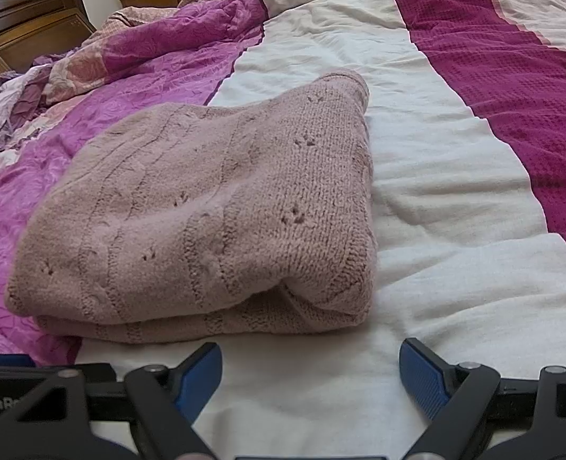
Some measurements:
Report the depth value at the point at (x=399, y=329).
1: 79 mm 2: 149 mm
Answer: 2
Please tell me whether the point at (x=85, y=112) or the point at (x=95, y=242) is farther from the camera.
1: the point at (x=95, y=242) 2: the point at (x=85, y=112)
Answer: 2
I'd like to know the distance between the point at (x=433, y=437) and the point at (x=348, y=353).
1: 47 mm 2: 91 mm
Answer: 2
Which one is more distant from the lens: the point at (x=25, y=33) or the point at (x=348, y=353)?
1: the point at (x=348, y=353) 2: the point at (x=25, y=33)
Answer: 2
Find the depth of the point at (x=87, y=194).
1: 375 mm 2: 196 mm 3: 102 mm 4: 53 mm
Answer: 2
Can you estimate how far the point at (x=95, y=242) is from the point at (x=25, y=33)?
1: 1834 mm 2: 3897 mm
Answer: 1
